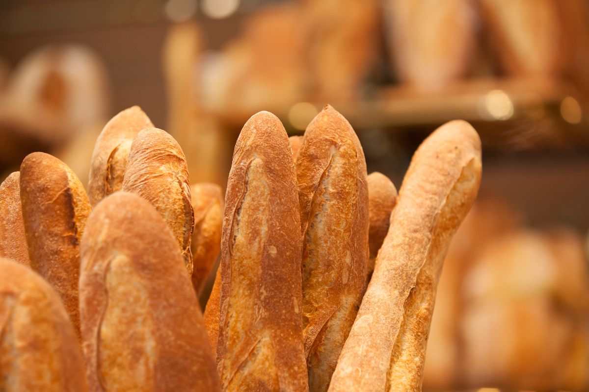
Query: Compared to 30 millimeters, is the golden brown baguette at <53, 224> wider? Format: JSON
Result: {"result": true}
